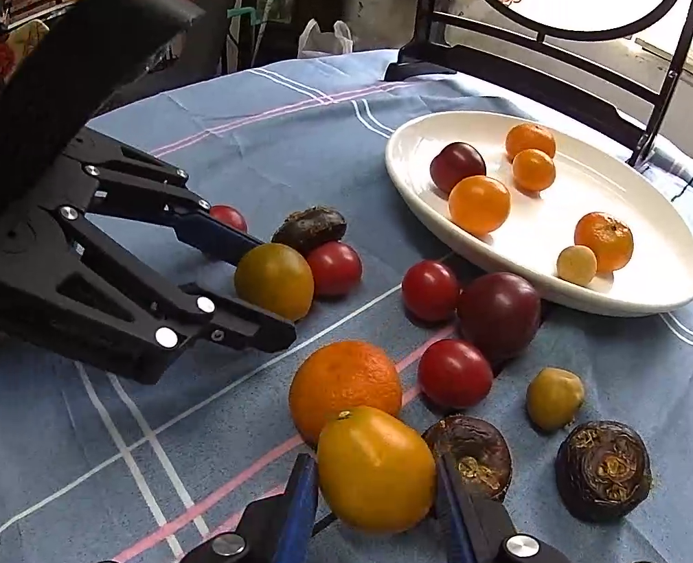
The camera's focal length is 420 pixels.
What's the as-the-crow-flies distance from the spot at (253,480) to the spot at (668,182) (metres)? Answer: 0.563 m
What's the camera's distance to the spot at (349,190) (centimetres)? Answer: 30.6 cm
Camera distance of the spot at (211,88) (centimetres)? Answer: 48.1 cm
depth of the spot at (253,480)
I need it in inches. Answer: 5.8 in
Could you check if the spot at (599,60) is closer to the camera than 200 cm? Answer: yes
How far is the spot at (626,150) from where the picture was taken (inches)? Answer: 18.0 in
